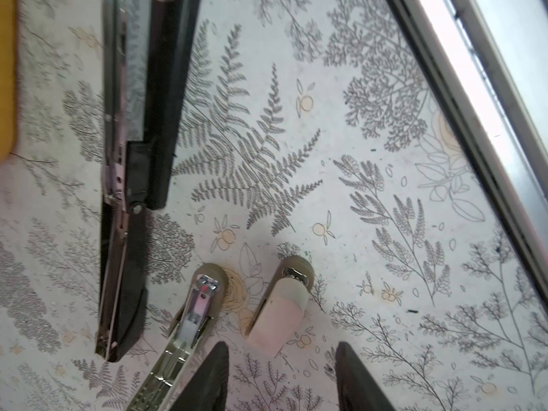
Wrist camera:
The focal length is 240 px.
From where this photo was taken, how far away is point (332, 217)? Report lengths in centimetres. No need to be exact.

roughly 16 centimetres

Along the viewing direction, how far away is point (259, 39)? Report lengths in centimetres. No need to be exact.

roughly 14 centimetres

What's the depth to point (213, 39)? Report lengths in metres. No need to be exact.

roughly 0.15 metres

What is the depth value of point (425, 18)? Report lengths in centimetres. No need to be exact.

roughly 12 centimetres

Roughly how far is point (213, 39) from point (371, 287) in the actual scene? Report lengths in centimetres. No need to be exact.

roughly 18 centimetres

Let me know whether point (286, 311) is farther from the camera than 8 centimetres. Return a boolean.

true

